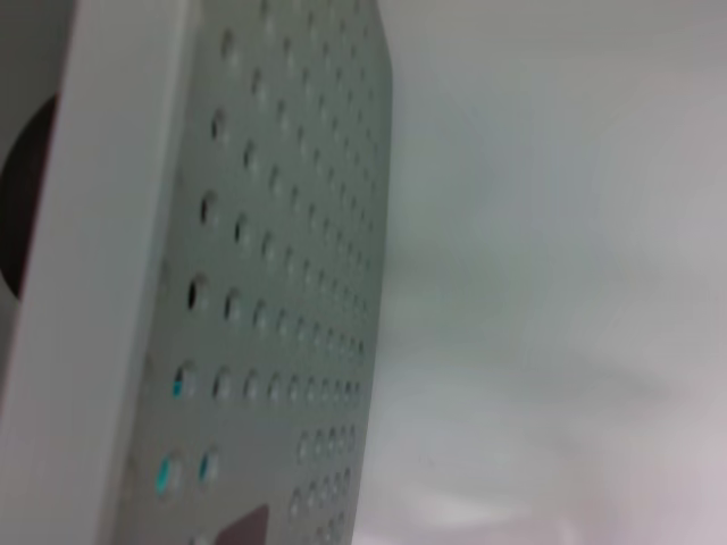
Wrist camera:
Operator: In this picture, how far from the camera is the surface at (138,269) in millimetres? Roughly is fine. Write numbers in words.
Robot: fifty-five millimetres
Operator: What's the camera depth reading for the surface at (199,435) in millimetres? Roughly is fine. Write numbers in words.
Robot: eighty-five millimetres
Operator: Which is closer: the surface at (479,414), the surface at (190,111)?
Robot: the surface at (190,111)
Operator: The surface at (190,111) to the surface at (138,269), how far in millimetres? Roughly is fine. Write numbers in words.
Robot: twenty-seven millimetres
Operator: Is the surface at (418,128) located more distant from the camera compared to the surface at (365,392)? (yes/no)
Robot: yes
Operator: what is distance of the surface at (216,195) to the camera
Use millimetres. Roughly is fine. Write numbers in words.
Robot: eighty-four millimetres
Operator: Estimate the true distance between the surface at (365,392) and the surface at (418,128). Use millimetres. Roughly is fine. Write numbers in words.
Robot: eighty-three millimetres
